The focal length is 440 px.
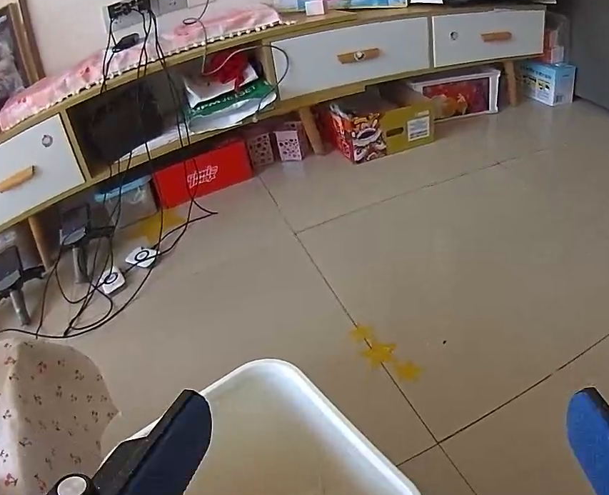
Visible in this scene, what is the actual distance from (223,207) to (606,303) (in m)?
0.940

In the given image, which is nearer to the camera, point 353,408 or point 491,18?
point 353,408

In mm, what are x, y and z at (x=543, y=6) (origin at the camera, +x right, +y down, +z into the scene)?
(771, -858, 1188)

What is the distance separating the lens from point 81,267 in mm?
1030

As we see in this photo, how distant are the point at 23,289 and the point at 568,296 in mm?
1337

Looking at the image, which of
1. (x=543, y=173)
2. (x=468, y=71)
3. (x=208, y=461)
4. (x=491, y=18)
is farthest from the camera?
(x=468, y=71)

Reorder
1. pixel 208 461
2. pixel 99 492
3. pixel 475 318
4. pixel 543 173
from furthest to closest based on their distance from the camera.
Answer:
pixel 543 173
pixel 475 318
pixel 208 461
pixel 99 492

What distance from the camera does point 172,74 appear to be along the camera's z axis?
1107 millimetres

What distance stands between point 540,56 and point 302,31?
2.937 feet

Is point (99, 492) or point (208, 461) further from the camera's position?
point (208, 461)

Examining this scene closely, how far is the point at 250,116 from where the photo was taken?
1090 mm

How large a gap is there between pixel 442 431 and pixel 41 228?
1.138 metres

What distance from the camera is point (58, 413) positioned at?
425mm

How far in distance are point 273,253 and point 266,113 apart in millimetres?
402

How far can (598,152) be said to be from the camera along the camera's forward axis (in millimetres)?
1076

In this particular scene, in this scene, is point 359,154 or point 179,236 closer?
point 179,236

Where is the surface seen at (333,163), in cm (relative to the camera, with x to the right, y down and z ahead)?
(7.8, -24.2, 125.4)

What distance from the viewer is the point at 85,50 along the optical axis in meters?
1.117

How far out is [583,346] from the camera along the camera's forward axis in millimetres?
601

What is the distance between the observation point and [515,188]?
999mm

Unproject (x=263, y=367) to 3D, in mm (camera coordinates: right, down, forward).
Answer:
(-39, 106, 385)

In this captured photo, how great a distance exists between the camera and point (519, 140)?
1198 mm

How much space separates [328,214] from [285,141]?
0.352 meters
